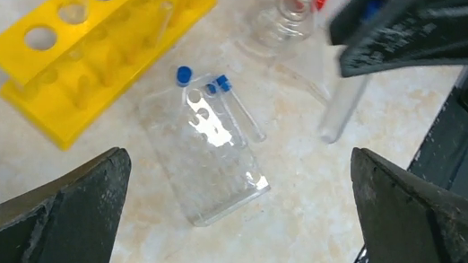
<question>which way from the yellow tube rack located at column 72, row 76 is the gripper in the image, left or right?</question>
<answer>right</answer>
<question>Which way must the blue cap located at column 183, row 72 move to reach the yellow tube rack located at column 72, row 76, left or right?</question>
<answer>left</answer>
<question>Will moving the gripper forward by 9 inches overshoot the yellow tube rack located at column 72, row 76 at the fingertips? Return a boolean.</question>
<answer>True</answer>
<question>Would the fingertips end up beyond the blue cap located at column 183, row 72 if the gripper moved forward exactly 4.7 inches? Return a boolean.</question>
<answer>False</answer>
